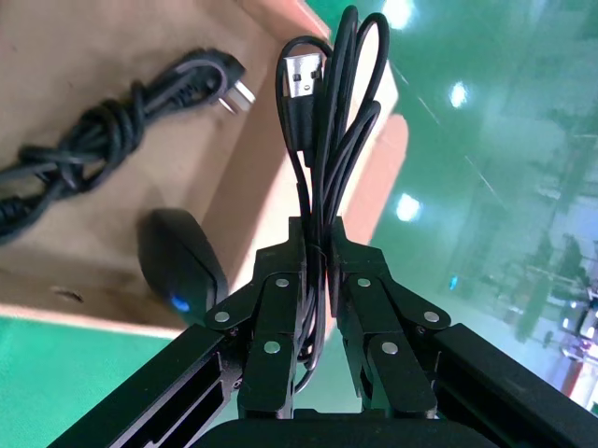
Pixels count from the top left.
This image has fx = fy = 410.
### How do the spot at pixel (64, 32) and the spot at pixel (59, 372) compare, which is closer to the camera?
The nearer one is the spot at pixel (64, 32).

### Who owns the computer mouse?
Can't tell from the photo.

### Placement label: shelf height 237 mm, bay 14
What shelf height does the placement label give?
The label gives a shelf height of 237 mm.

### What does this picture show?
It shows a gripper holding a bundled black USB cable by a cardboard box that contains a power cord and a mouse.

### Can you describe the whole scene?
A black gripper is holding a bundled black USB cable near the edge of an open cardboard box. Inside the box are a coiled black power cord with a plug and a black computer mouse with a small blue light. The floor around it is shiny and green, with bright reflections.

